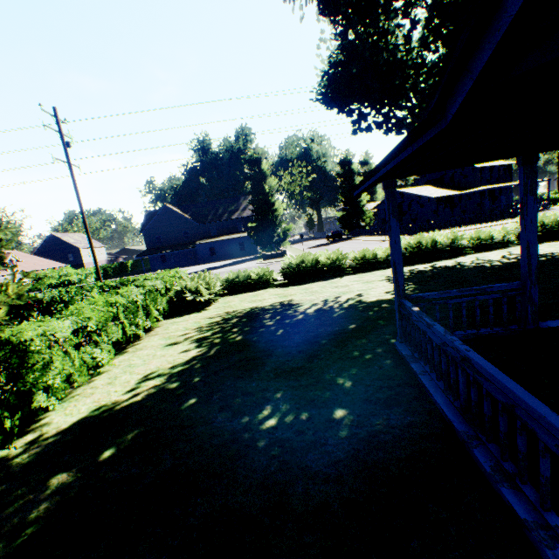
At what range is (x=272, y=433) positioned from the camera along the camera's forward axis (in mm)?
4215

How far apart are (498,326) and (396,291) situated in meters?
2.84

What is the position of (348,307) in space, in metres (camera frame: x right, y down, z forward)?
(2.43, 0.97, 9.89)

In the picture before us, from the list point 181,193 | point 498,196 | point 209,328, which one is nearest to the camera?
point 209,328

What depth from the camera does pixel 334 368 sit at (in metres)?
5.84

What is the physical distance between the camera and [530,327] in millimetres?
5676

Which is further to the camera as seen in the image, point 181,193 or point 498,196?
point 181,193

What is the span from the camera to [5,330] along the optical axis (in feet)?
19.1

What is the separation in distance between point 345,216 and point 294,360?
162ft

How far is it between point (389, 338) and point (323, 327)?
1.98m

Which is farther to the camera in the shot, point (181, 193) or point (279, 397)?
point (181, 193)

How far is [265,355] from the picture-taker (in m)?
7.03

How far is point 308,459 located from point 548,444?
2.48 meters

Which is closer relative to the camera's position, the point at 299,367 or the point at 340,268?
the point at 299,367

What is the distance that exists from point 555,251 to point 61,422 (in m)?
19.3

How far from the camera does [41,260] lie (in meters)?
55.5

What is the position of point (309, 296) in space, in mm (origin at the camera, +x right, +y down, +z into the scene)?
(1329, 751, 12328)

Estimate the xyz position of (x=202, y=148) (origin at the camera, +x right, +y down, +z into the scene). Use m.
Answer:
(-16.95, -28.82, 61.28)

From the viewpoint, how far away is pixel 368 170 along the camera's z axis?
3041 inches

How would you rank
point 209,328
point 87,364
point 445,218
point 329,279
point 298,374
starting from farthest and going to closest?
1. point 445,218
2. point 329,279
3. point 209,328
4. point 87,364
5. point 298,374

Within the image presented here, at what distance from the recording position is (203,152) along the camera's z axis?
62.0 m

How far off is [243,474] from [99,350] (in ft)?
19.3

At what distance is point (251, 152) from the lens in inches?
1594
